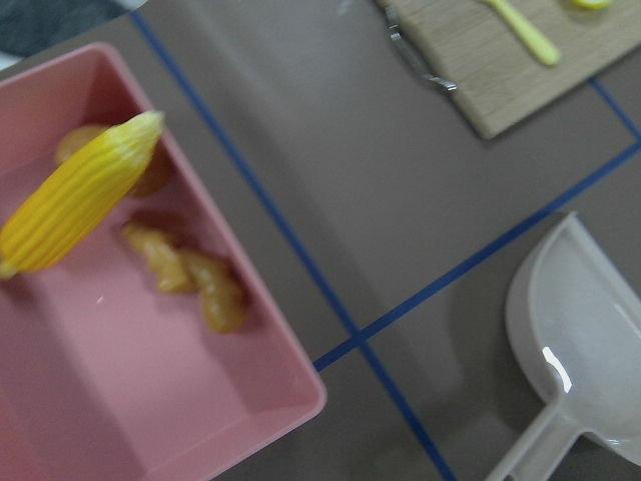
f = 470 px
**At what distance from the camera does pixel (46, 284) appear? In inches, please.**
16.0in

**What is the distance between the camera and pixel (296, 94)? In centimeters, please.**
47.6cm

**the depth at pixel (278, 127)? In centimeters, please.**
46.6cm

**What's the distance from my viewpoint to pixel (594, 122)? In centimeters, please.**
51.5cm

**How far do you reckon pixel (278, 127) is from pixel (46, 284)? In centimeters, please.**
25.6cm

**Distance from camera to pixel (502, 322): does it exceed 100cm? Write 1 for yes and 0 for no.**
0

